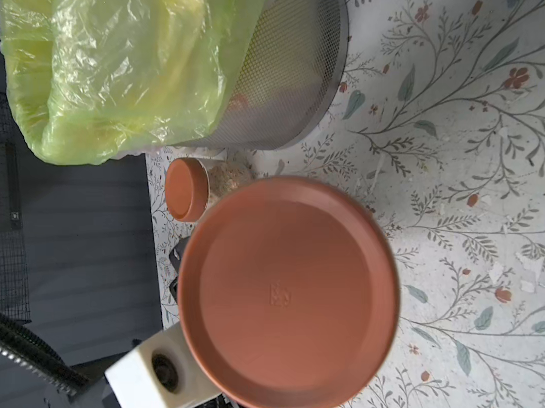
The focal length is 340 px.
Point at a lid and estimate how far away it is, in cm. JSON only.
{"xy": [288, 277], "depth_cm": 12.1}
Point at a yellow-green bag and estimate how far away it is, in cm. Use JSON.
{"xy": [126, 27], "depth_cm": 19.8}
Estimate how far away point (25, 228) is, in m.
0.681
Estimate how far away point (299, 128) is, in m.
0.416
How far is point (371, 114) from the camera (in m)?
0.370
